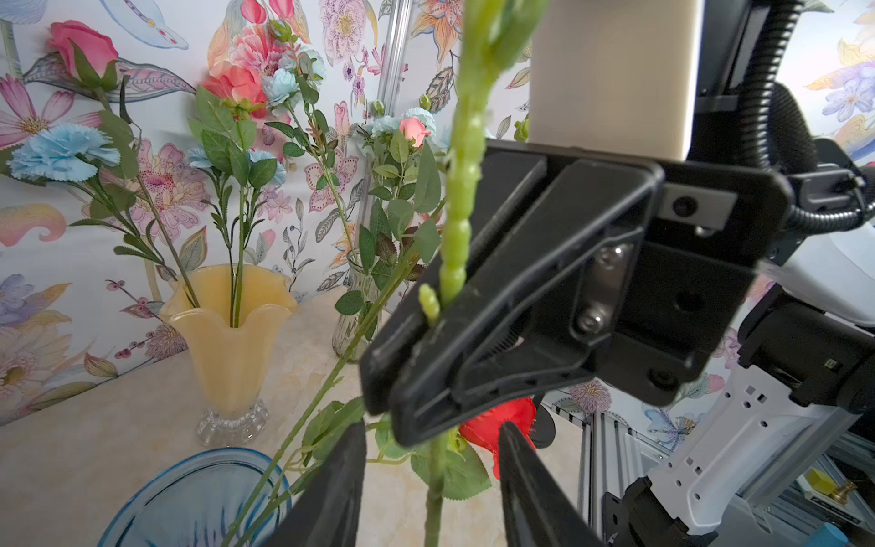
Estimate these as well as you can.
### I want to add a text label beside the blue vase located at column 183, row 509 on its side facing the gripper. Should it go to the left or right of the blue vase located at column 183, row 509?
[1] left
[2] right
2

### Suppose the lens is sharp at the distance of the blue vase located at column 183, row 509. Is the yellow vase located at column 229, row 352 blurry from being in front of the focus or behind the focus?
[1] behind the focus
[2] in front of the focus
1

